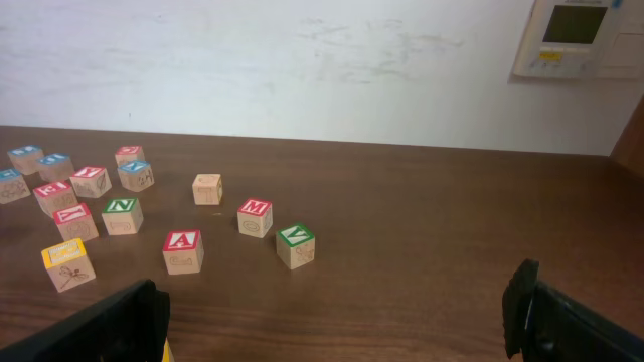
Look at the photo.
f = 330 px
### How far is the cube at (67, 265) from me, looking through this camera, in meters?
About 0.289 m

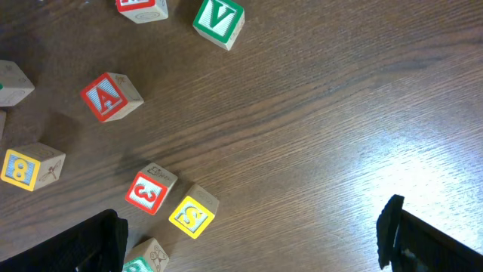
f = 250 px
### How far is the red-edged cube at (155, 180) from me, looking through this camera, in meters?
About 0.209 m

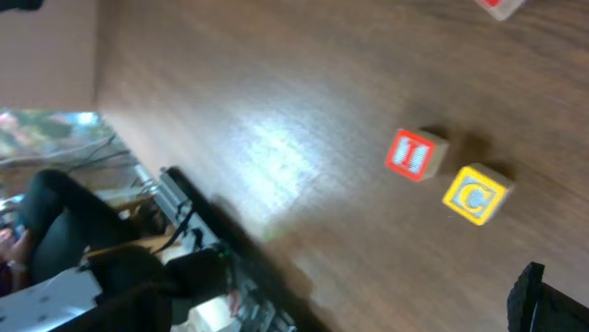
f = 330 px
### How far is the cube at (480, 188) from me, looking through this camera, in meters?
About 0.213 m

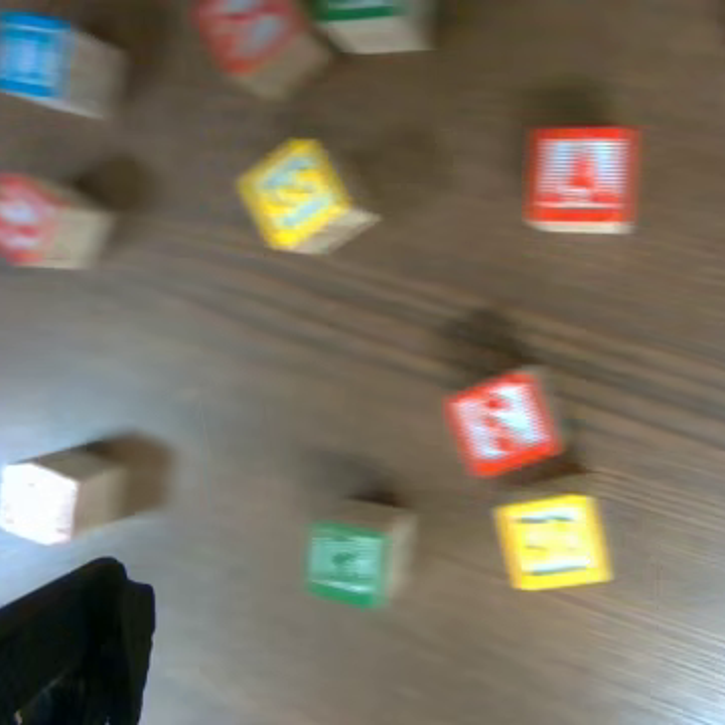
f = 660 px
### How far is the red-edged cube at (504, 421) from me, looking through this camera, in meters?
About 0.226 m

